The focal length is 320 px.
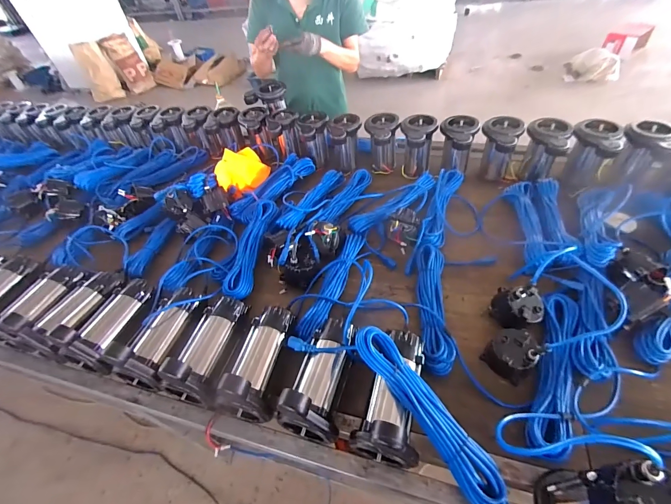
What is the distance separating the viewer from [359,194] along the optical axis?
1.125 meters

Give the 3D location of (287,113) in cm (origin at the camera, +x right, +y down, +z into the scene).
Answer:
(-17.9, -51.4, 120.2)

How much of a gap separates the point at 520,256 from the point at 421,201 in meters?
0.309

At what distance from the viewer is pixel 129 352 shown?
674 mm

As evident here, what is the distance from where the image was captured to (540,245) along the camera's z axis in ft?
2.733

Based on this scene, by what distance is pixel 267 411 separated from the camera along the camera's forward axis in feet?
2.186

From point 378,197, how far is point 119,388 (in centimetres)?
88.6

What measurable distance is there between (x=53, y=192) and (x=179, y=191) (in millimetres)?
517

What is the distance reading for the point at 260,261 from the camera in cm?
94.2

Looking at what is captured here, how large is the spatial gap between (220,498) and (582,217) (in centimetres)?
158.0

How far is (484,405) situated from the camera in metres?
0.661

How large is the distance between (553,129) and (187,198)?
1166 mm

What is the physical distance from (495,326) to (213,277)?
0.742 m

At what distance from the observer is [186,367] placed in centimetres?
62.8

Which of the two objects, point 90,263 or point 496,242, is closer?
point 496,242

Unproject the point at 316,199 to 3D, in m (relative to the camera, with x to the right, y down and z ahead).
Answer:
(-0.064, -0.174, 1.080)

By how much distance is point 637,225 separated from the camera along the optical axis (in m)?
0.917

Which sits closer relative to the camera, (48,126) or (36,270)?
(36,270)

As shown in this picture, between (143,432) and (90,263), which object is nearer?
(90,263)

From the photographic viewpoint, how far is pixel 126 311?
0.819 meters

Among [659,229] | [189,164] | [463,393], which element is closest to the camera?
[463,393]

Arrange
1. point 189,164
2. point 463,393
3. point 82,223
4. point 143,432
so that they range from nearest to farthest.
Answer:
point 463,393, point 82,223, point 189,164, point 143,432

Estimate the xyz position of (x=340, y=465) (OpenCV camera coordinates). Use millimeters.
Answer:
(9, 402, 610)
